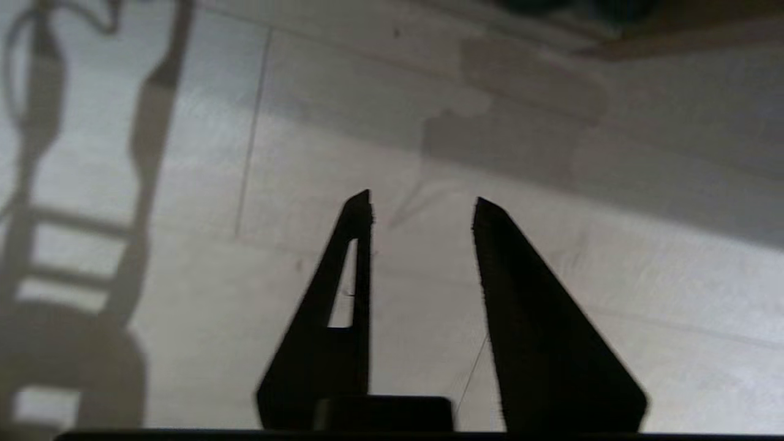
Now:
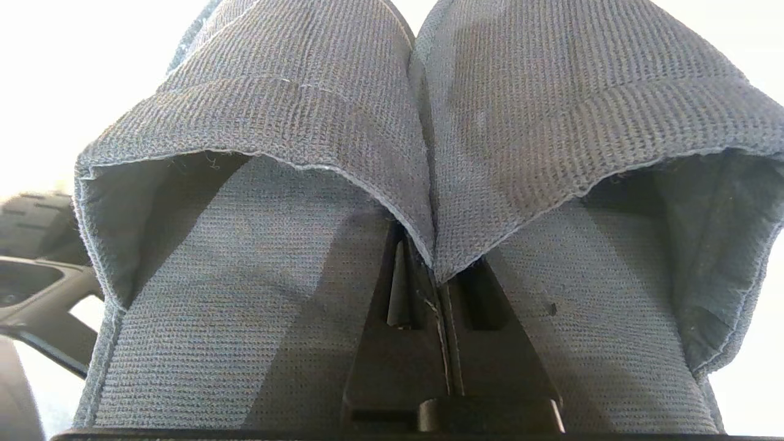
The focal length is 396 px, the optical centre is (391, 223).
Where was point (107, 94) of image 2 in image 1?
out of view
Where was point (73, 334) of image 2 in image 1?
out of view
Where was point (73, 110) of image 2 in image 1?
out of view
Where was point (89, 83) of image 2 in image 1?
out of view
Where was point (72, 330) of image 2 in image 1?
out of view
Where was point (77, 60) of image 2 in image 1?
out of view
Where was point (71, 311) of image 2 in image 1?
out of view
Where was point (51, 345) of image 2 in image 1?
out of view
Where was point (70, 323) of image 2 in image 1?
out of view
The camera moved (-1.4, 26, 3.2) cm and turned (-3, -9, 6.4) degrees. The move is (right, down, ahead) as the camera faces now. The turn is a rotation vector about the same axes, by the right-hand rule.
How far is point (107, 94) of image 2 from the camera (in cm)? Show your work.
In image 1: out of view, so can't triangulate
Depth ≈ 41.6 cm
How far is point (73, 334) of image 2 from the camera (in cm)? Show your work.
In image 1: out of view, so can't triangulate
Depth ≈ 24.9 cm
